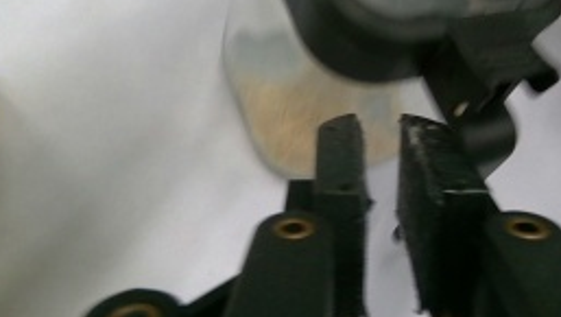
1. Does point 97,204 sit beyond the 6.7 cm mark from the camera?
Yes
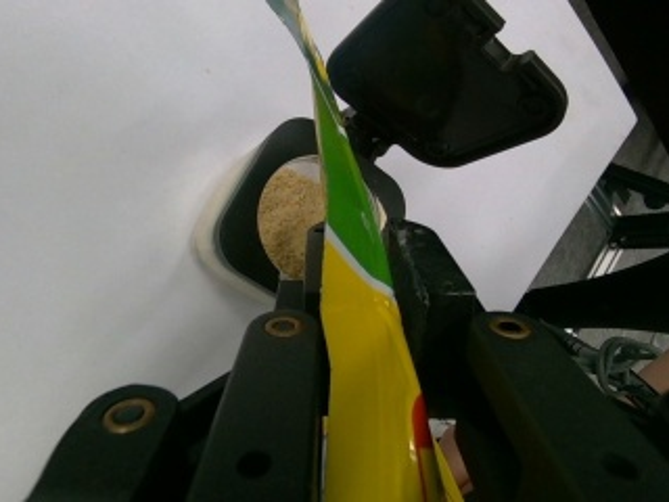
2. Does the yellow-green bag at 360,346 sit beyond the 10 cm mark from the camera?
No
